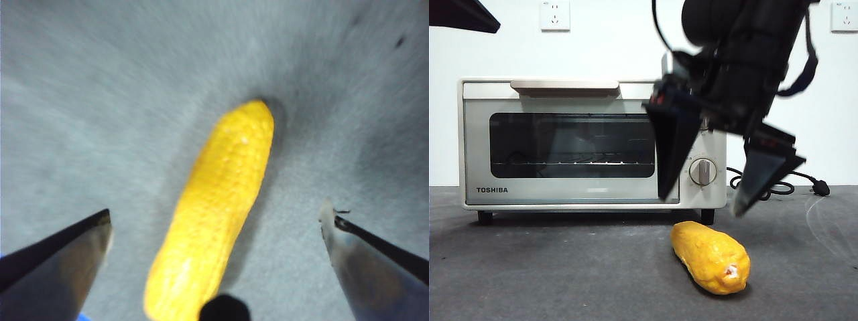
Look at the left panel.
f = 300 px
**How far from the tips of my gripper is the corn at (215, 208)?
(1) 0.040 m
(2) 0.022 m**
2

